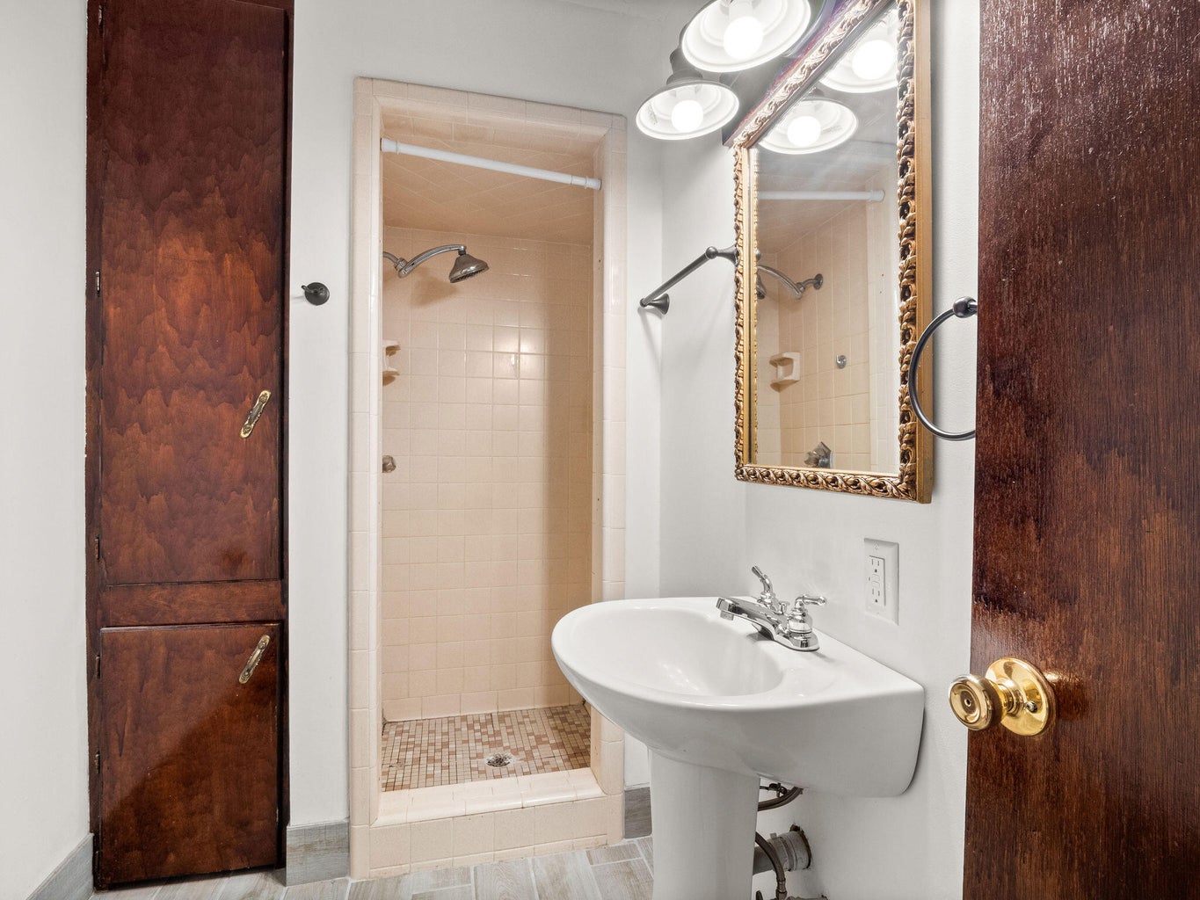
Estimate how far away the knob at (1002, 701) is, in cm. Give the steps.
Endpoints: (949, 698), (1055, 698)
True size ≈ 9.8 cm
Size in the image = 1055 - 949 = 106 px
Focal length ≈ 550 px
Depth = focal length × true size / size in the image = 550 × 9.8 / 106 = 50.8 cm
